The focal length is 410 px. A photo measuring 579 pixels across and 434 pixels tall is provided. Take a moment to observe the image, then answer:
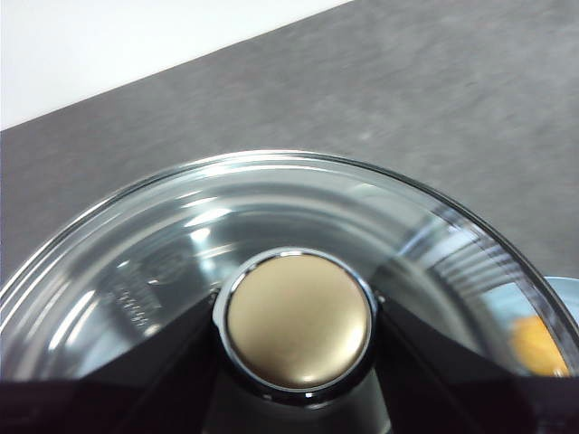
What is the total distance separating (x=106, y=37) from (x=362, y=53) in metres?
0.349

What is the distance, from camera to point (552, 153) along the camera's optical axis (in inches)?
18.39

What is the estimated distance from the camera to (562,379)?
0.057m

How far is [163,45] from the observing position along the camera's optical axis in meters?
0.582

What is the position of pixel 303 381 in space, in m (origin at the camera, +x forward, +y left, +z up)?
(0.089, -0.002, -0.036)

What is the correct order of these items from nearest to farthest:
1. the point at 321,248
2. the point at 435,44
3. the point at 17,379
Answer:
1. the point at 17,379
2. the point at 321,248
3. the point at 435,44

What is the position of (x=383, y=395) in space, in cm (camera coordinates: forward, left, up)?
(11.1, -2.3, -4.8)

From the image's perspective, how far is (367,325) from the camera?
10.0cm

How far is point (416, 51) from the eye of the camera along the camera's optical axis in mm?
603

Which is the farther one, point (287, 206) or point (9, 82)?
point (9, 82)

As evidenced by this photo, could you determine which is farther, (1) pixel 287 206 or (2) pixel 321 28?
(2) pixel 321 28

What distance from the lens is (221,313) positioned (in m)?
0.102

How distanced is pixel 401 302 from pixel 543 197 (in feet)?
1.121

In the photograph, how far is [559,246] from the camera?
390 mm

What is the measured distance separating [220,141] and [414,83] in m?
0.274

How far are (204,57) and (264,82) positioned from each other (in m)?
0.114

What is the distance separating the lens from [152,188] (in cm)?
17.7

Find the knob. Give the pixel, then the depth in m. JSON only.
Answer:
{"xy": [299, 326], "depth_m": 0.097}
